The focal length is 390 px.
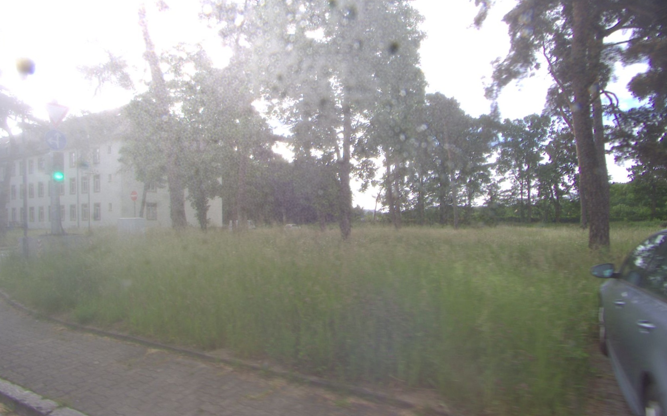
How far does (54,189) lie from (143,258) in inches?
2479

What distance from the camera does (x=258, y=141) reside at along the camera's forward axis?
2051 cm

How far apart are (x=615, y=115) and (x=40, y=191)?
70.1 meters

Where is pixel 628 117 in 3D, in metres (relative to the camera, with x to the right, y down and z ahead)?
(7.07, -2.09, 9.68)

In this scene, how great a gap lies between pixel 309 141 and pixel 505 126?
13185mm

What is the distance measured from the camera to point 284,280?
4.77 metres

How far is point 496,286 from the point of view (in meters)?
4.42

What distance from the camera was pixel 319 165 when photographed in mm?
20362

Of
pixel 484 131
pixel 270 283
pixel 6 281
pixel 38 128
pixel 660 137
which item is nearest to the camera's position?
pixel 270 283

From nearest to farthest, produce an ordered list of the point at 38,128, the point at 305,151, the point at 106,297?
the point at 106,297 < the point at 305,151 < the point at 38,128

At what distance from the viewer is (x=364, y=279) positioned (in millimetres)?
4722

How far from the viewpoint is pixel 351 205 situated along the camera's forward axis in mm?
20647

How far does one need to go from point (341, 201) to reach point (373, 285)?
50.7 ft

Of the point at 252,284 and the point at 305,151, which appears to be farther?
the point at 305,151

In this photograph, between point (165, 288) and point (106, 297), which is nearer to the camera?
point (165, 288)

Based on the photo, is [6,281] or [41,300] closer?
[41,300]

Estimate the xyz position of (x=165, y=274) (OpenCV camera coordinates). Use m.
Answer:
(-2.55, 0.98, 5.86)

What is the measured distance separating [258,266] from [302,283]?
60 centimetres

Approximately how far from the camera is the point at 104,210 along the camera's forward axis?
49569 mm

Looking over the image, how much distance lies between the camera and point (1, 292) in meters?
8.08

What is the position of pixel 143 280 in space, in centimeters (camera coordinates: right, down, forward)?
(-291, 107, 590)

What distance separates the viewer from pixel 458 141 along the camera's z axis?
160 feet

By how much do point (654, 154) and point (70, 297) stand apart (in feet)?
36.8
